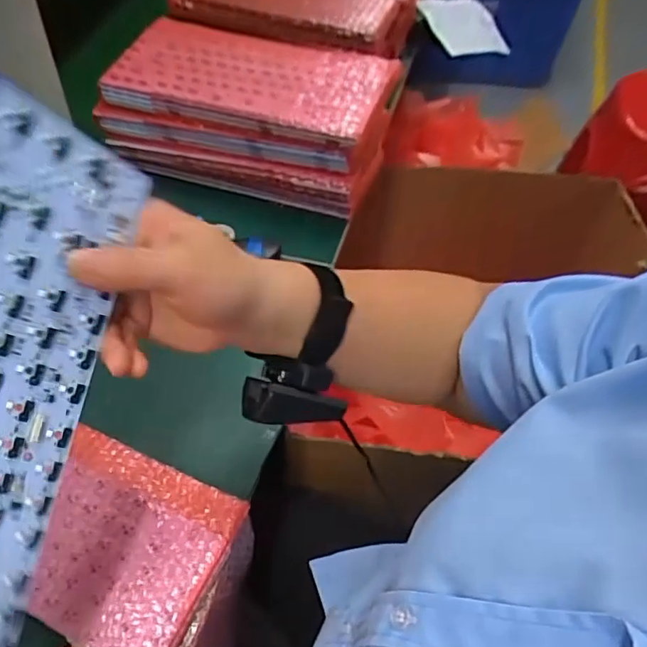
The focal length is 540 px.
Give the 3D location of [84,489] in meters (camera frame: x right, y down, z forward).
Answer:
(-0.199, 0.138, 0.401)

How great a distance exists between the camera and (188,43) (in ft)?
2.34

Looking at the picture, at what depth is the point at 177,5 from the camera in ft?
2.60

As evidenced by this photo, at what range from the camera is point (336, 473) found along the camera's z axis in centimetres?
75.5

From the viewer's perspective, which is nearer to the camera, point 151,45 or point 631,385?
point 631,385

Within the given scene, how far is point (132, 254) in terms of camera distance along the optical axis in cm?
26.7

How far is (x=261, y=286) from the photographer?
0.30m

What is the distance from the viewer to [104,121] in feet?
2.20

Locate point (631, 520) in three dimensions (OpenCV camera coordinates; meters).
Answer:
(0.117, 0.080, 0.228)

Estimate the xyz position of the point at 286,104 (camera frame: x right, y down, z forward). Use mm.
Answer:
(-50, -224, 638)

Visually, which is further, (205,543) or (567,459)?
(205,543)

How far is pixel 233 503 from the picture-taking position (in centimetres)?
41.2

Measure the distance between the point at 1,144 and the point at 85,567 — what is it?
29.7 centimetres

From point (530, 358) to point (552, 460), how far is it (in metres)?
0.10

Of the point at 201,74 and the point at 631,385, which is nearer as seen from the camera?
the point at 631,385

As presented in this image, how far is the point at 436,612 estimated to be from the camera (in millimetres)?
245

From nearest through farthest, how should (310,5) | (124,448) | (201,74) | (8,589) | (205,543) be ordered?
(8,589), (205,543), (124,448), (201,74), (310,5)

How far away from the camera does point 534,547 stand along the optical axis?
0.783 ft

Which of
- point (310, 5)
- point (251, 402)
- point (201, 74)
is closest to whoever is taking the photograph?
point (251, 402)

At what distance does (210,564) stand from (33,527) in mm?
169

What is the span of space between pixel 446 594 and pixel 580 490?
7.3cm

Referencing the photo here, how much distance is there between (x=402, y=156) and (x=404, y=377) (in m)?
1.24

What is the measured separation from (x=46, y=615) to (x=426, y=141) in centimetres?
151.5
